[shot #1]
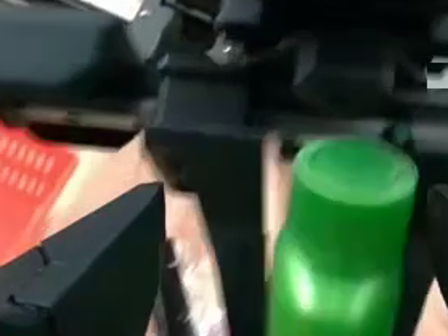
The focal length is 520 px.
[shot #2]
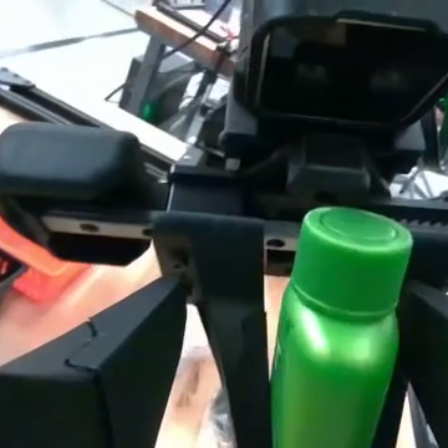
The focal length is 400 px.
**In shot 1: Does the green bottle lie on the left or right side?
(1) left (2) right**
(2) right

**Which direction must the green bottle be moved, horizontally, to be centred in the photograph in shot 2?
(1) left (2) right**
(1) left

